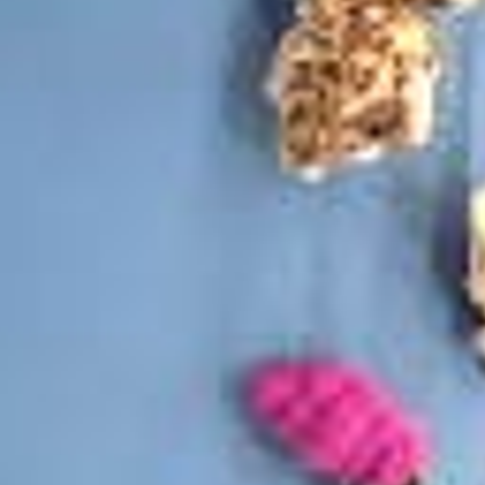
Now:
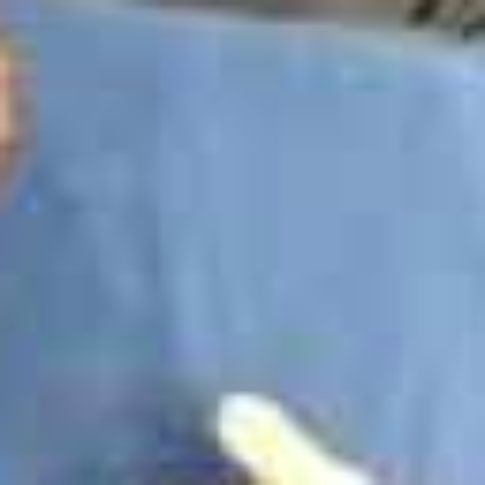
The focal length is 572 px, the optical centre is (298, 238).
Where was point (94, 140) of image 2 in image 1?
[450, 7]
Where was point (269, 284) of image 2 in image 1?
out of view
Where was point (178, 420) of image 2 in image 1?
[460, 173]
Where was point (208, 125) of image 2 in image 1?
out of view
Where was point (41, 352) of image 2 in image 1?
hidden
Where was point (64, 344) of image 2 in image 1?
hidden
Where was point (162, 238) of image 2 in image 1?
[470, 70]
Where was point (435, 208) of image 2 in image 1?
out of view
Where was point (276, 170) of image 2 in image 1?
out of view
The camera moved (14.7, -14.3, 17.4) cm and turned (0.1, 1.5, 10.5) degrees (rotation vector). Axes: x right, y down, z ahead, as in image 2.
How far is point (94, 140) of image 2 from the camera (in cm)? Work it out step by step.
Match in image 1: (450, 7)
Lens distortion: too large to triangulate
Depth ≈ 21.5 cm
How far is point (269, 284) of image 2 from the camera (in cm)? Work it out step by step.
Match in image 1: out of view, so can't triangulate
Depth ≈ 25.7 cm
